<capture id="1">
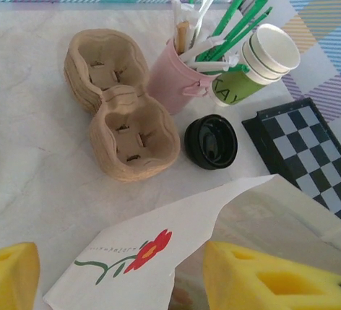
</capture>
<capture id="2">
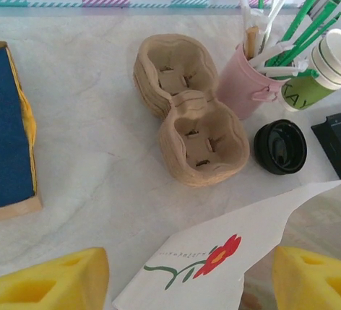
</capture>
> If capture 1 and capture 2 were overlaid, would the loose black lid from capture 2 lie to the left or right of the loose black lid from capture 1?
right
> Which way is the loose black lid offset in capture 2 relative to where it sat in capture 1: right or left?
right
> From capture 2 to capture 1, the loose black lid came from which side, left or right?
right
